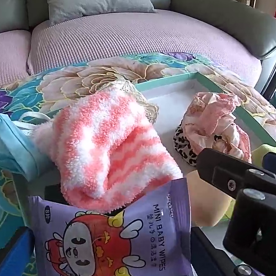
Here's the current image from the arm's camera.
Query: Quick one: depth of the pink-and-white striped sock at <105, 149>? Round it.
Result: 13 cm.
Query: Is the purple baby wipes pack at <112, 230> farther from the camera than the blue face mask at <5, 143>?
Result: Nope.
Query: Depth reading at the spot at <18, 197>? Round it.
Result: 14 cm.
Query: For this image, determine the depth of the spot at <104, 160>. Round it.
Result: 13 cm.
Query: Is the spot at <59, 265> out past 20 cm from the camera?
Result: Nope.
Query: how far is it the purple baby wipes pack at <112, 230> to the pink-and-white striped sock at <105, 149>
Round it.
Result: 6 cm.
Query: need distance the spot at <134, 100> to the blue face mask at <5, 143>
Round it.
Result: 11 cm.
Query: Could you work out the distance between the spot at <104, 160> and the spot at <18, 197>? Round it.
Result: 9 cm.
